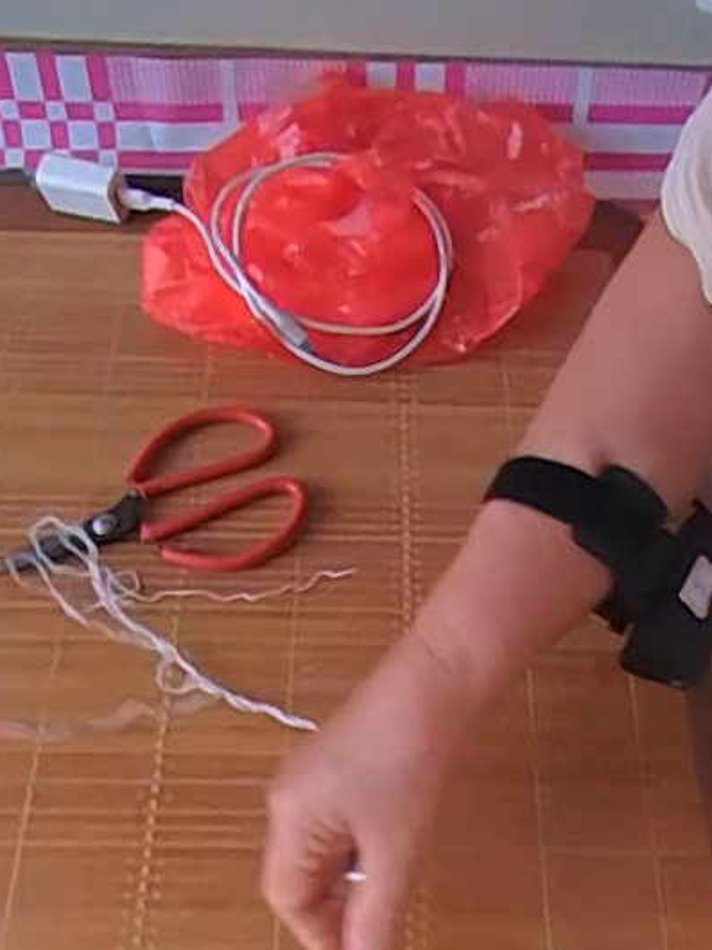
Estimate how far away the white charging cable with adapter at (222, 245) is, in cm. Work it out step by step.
Endpoints: (48, 153), (425, 340)
Physical span ≈ 25.5 cm
Span in pixels = √((425 - 48)² + (340 - 153)²) = 421 px
Focal length ≈ 1000 px
Depth = focal length × physical span / span in pixels = 1000 × 25.5 / 421 = 60.6 cm
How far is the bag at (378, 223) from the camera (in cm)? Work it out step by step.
Endpoints: (184, 176), (583, 235)
Physical span ≈ 24.1 cm
Span in pixels = √((583 - 184)² + (235 - 176)²) = 403 px
Depth = focal length × physical span / span in pixels = 1000 × 24.1 / 403 = 59.8 cm
